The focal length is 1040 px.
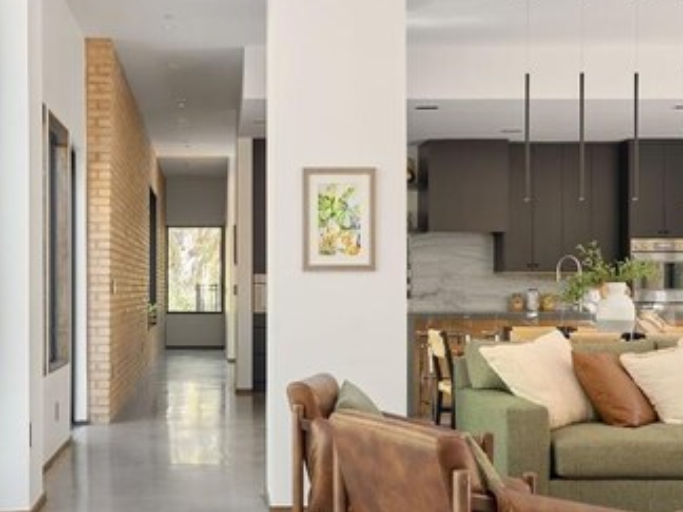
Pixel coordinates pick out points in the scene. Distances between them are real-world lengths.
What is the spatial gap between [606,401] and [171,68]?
5.94 m

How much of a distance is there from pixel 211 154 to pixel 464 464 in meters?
13.9

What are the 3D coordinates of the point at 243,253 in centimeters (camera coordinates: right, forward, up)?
(-108, 1136, 2)

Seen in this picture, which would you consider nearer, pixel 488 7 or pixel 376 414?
pixel 376 414

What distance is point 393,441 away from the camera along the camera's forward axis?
2.69m

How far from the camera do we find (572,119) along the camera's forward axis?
32.9 feet

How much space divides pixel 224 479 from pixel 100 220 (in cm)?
311

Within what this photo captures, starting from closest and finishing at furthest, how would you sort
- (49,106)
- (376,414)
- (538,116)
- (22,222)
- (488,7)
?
(376,414)
(22,222)
(49,106)
(488,7)
(538,116)

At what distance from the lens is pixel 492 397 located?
16.7 ft

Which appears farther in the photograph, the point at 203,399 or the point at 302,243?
the point at 203,399

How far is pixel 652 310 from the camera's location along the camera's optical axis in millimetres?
8977

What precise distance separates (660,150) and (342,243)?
7.11 m

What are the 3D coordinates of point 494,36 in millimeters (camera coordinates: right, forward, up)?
(1255, 8951, 1816)

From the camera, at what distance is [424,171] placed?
11180 mm

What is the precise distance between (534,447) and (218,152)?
11.6m

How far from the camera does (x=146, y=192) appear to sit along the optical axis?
1257 cm

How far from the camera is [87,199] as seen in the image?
844cm

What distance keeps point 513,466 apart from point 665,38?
5.56 meters

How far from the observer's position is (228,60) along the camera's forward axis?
9.49m

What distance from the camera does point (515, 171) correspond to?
11510mm

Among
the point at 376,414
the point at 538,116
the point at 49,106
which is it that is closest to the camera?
the point at 376,414

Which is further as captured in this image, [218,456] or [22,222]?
[218,456]

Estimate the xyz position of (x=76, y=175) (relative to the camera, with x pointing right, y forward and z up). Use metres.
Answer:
(-2.11, 8.17, 0.64)
